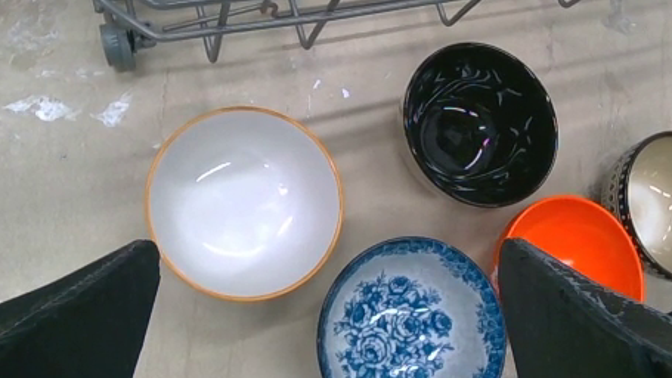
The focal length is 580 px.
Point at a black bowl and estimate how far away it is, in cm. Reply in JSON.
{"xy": [480, 127], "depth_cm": 42.5}
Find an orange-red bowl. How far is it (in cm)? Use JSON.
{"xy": [566, 225], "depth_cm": 40.6}
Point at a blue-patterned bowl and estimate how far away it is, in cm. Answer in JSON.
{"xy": [412, 331], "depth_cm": 38.4}
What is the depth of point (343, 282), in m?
0.34
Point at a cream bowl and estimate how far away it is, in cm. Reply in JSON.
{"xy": [244, 186], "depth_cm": 36.5}
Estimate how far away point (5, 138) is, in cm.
34.5
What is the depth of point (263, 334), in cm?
36.6
